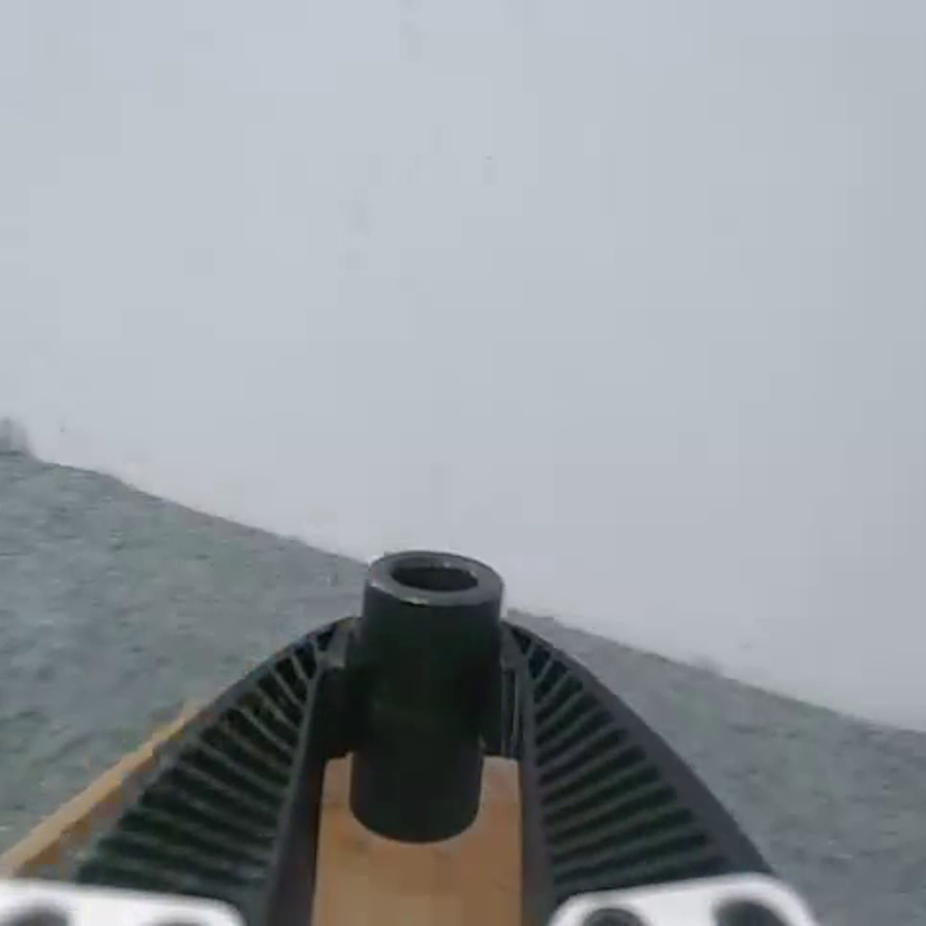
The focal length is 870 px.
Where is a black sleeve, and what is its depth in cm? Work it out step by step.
Location: (425, 697)
Edge pixels: (349, 695), (497, 697)
Size in pixels = √((497 − 349)² + (697 − 695)²) = 148 px
Real size ≈ 1.9 cm
Depth = focal length × real size / size in pixels = 870 × 1.9 / 148 = 11.2 cm
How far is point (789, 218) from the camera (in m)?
0.31
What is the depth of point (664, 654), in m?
0.37
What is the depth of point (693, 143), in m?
0.31
